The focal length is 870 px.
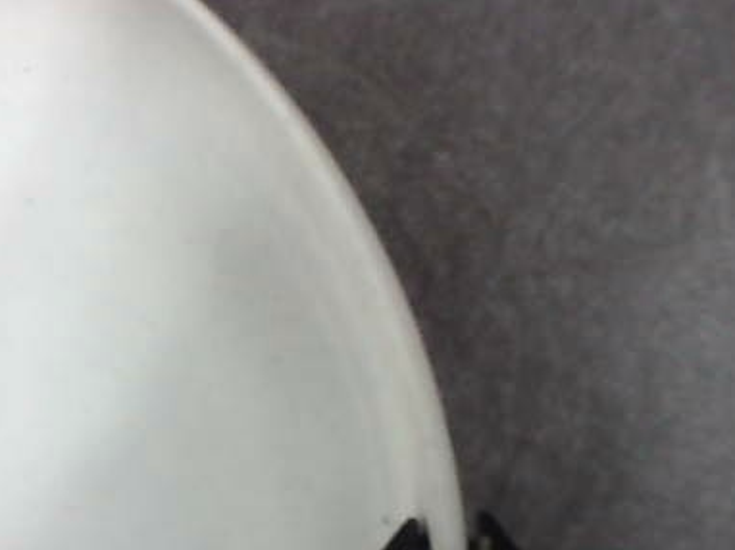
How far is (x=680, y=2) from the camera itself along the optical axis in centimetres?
13.0

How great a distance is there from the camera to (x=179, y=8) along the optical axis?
0.468 feet

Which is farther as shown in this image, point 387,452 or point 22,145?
point 22,145

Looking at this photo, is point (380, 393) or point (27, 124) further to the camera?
point (27, 124)

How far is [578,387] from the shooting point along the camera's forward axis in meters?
0.139

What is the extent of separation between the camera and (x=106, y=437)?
0.526 feet

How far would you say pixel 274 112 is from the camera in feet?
0.449

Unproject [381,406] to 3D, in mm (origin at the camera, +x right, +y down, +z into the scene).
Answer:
(2, 20, 131)

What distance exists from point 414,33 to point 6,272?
86 mm

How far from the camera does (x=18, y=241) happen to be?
0.165 m

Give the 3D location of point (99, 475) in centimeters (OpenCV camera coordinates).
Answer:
(-4.8, 3.7, 16.2)

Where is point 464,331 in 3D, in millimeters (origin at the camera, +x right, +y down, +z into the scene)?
(16, 9, 145)

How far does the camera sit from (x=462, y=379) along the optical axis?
5.73 inches

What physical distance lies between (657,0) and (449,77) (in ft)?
0.111

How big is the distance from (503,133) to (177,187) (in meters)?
0.054

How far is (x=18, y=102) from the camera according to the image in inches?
6.30

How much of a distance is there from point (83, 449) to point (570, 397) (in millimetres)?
88

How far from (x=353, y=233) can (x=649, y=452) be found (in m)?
0.059

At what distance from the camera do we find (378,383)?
0.429ft

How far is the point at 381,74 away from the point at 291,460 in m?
0.065

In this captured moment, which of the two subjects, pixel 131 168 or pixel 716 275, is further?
pixel 131 168
